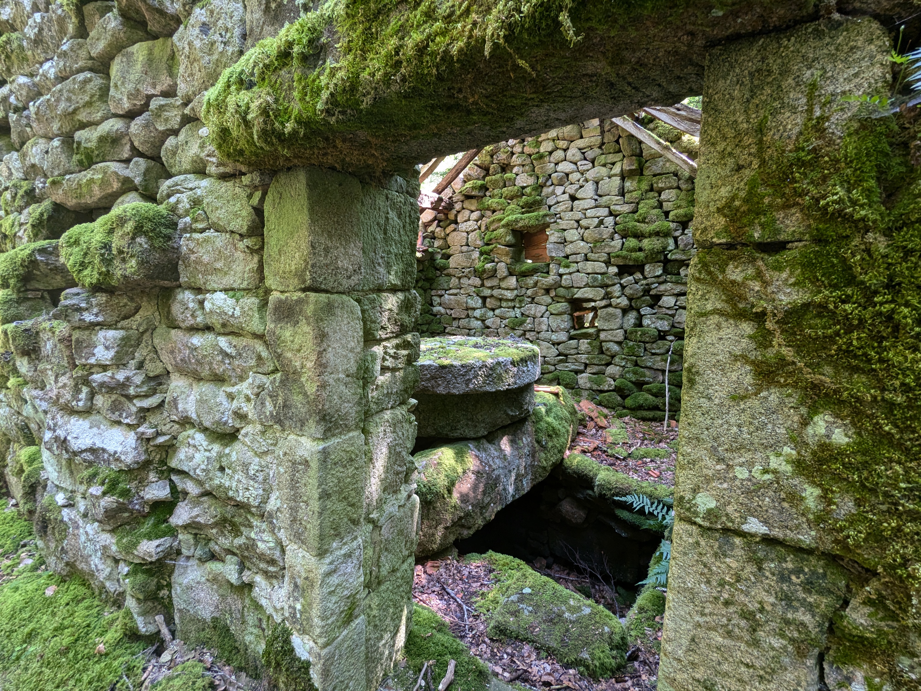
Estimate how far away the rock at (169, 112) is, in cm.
183.5
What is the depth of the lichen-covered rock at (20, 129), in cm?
256.4
